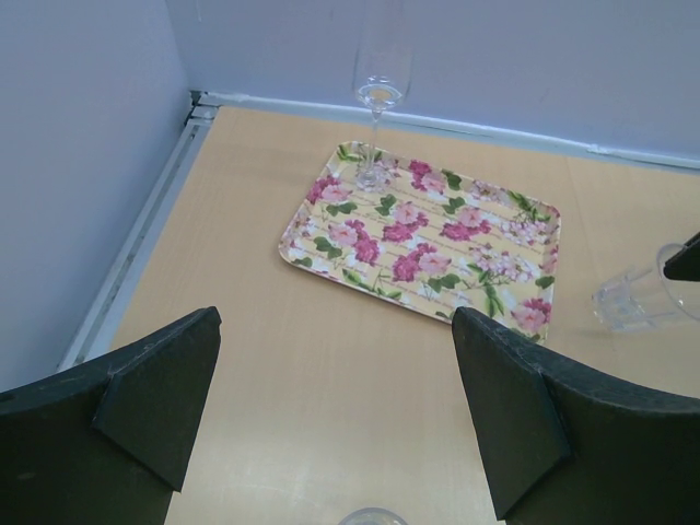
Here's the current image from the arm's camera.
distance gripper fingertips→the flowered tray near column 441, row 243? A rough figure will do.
approx. 0.37 metres
